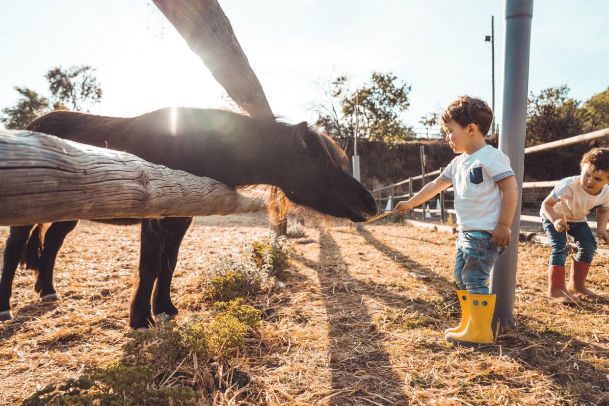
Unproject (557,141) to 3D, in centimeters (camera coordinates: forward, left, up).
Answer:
(476, -374, 90)

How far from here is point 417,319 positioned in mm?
2615

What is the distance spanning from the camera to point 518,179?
8.02 ft

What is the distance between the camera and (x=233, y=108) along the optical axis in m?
3.07

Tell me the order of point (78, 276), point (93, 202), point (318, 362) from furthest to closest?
point (78, 276), point (318, 362), point (93, 202)

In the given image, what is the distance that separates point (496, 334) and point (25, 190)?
8.68ft

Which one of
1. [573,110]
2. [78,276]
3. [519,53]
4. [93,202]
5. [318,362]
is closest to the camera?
[93,202]

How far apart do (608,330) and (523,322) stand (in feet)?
1.67

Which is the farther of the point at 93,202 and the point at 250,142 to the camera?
the point at 250,142

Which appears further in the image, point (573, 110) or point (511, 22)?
point (573, 110)

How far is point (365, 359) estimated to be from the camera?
6.62 feet

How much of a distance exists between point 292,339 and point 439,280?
2301mm

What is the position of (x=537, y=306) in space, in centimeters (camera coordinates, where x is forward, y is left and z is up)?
(282, -204, -91)

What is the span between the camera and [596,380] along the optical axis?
1.70 meters

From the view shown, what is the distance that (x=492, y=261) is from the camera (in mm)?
2160

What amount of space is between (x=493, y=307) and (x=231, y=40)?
129 inches

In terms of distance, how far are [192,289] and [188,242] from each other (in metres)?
3.75

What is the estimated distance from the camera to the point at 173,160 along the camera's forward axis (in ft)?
8.30

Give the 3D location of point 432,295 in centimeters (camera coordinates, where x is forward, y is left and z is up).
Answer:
(324, -129, -93)

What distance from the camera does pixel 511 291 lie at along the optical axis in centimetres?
243

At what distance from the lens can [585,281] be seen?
342cm

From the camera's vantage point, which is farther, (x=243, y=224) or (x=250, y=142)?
(x=243, y=224)

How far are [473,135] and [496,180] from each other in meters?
0.38
